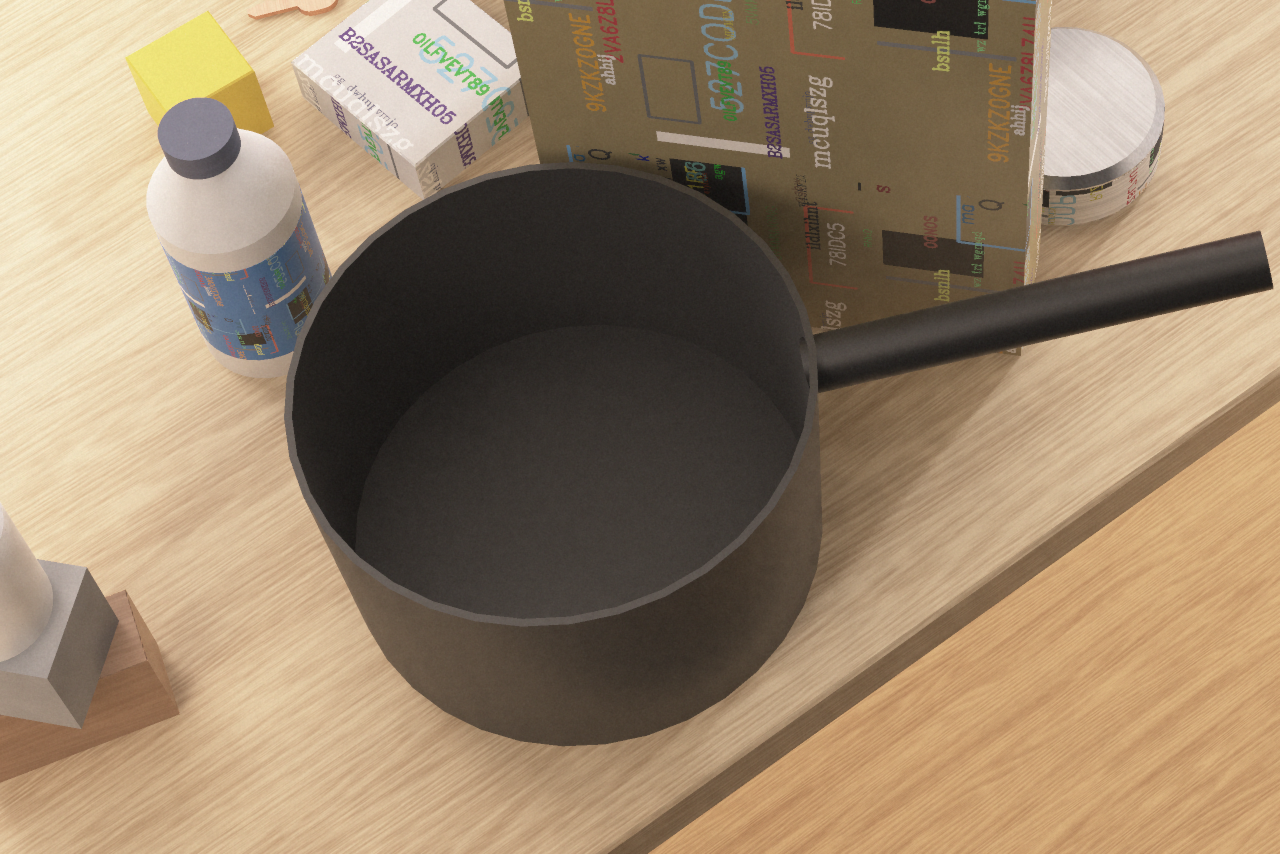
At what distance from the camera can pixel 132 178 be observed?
123.3 cm

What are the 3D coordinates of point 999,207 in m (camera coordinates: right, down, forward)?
(0.137, -0.084, 1.052)

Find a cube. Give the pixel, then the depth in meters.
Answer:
(199,73), 1.205 meters

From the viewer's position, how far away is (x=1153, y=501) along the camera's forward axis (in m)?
1.948

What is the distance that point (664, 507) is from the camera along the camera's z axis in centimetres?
112.0

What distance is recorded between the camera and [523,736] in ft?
3.523

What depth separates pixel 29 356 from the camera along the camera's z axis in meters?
1.191

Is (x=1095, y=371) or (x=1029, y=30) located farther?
(x=1095, y=371)

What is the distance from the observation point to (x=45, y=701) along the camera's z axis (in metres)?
1.025

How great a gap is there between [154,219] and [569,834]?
0.966ft

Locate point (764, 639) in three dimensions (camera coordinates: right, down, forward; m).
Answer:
(0.048, 0.082, 1.068)

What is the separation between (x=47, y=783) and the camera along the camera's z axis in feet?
3.577

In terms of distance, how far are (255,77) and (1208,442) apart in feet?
1.440

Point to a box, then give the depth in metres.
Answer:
(417, 85), 1.208 metres

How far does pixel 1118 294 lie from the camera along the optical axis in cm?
99.7

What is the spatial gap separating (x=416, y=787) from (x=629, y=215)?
24.0cm

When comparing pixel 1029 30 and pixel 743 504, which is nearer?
pixel 1029 30

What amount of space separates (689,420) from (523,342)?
0.268 feet

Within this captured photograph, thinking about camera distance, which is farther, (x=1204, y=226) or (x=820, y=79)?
(x=1204, y=226)
